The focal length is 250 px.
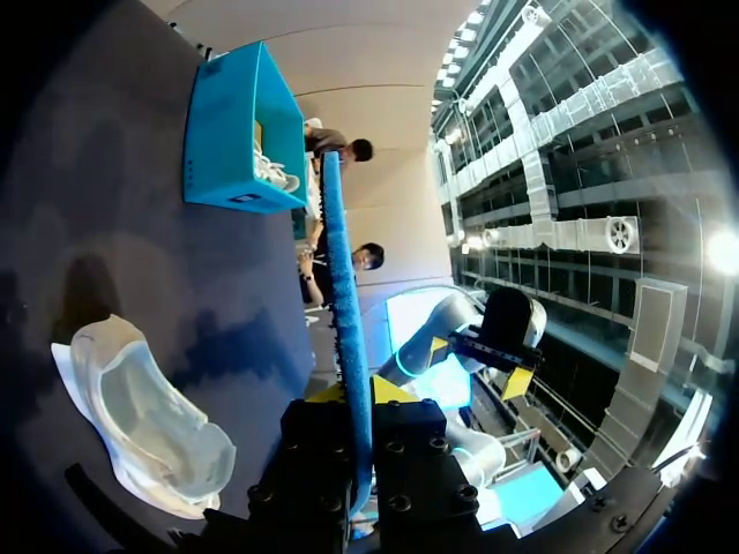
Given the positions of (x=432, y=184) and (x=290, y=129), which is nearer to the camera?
(x=290, y=129)

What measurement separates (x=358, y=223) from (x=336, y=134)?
905mm

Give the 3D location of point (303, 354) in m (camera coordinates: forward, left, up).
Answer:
(0.941, 0.259, -0.293)

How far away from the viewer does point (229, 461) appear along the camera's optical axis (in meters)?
0.13

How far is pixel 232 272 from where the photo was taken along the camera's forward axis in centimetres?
46.7

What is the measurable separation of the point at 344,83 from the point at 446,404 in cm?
298.5

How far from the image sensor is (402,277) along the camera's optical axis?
93.22 inches

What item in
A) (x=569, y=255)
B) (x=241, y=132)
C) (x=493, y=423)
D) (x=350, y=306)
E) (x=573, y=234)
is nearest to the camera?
(x=350, y=306)

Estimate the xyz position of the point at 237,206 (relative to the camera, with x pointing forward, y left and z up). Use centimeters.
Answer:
(44.7, 27.4, 16.2)

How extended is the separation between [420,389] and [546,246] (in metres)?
4.18

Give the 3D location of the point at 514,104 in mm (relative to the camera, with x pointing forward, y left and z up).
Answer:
(3215, -2939, 3559)

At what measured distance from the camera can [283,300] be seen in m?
0.79

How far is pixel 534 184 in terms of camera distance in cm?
362.0

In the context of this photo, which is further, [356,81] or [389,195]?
[389,195]

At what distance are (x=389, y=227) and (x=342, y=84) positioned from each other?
151.4 centimetres

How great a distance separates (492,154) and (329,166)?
609.0 centimetres

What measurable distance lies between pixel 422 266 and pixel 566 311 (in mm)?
4128

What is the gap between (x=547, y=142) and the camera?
9.355 feet

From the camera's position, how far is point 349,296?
0.07m

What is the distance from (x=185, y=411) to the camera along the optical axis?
16.1 centimetres

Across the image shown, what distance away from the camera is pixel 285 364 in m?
0.72

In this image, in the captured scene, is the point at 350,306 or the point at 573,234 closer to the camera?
the point at 350,306

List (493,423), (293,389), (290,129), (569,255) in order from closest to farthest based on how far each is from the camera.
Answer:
(290,129) → (293,389) → (569,255) → (493,423)
